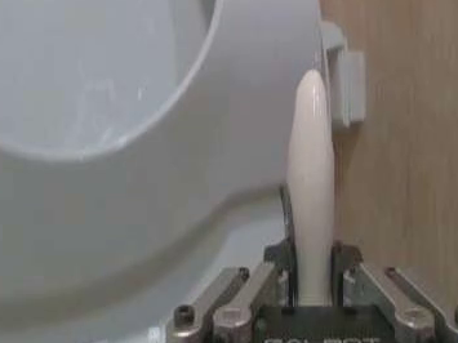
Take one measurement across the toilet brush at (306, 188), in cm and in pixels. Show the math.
True size: about 2.1 cm
Endpoints: (287, 189), (333, 187)
Size in the image = sqrt((333 - 287)^2 + (189 - 187)^2) = 46 px
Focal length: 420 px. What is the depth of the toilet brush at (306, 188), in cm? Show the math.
Depth = focal length * true size / size in the image = 420 * 2.1 / 46 = 19.2 cm
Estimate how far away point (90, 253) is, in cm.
23.7
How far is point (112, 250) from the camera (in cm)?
24.3
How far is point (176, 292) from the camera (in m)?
0.29
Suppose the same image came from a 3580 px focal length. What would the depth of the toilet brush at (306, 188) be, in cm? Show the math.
Depth = focal length * true size / size in the image = 3580 * 2.1 / 46 = 163.4 cm
